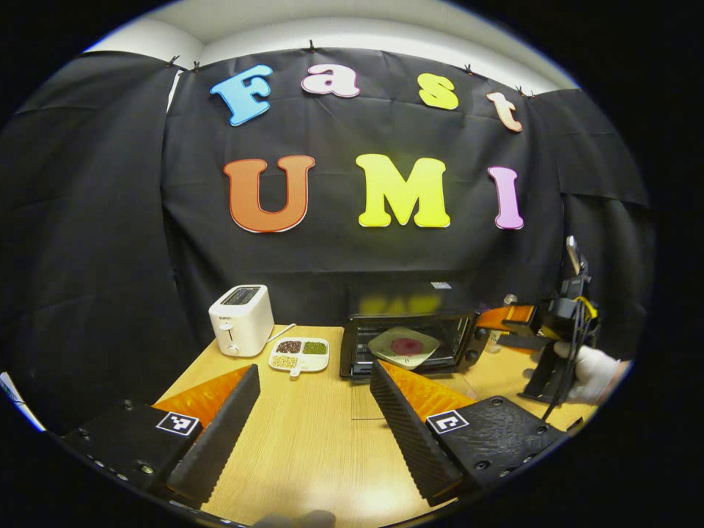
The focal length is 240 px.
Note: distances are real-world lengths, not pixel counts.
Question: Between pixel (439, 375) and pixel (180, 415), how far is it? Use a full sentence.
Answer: The segment joining pixel (180, 415) and pixel (439, 375) has a length of 54.1cm.

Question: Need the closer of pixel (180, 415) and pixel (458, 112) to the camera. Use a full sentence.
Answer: Between pixel (180, 415) and pixel (458, 112), the one more in the foreground is pixel (180, 415).

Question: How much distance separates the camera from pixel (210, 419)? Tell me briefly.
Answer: Looking through the camera, pixel (210, 419) is about 6.5cm away.

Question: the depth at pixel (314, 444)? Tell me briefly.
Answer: The image puts pixel (314, 444) at a depth of 27.7cm.

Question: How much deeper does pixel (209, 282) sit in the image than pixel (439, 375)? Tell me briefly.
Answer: The depth offset of pixel (209, 282) relative to pixel (439, 375) is 24.0cm.

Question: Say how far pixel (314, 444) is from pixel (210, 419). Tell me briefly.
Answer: The 3D distance between pixel (314, 444) and pixel (210, 419) comes to 34.0cm.

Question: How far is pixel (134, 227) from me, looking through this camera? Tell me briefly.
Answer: The camera sees pixel (134, 227) at a depth of 47.1cm.

